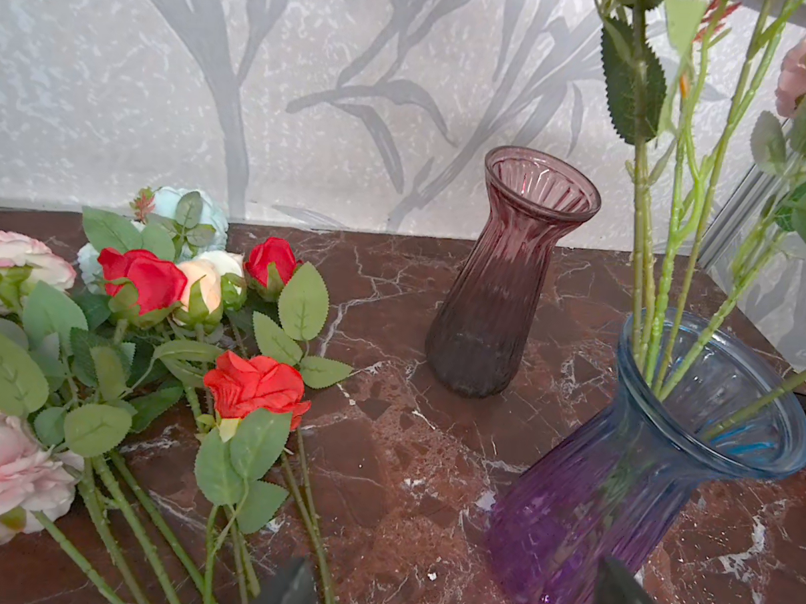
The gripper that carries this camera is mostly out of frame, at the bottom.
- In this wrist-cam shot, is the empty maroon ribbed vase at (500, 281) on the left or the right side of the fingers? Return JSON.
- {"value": "right"}
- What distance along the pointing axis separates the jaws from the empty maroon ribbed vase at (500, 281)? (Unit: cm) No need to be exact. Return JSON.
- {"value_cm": 30}
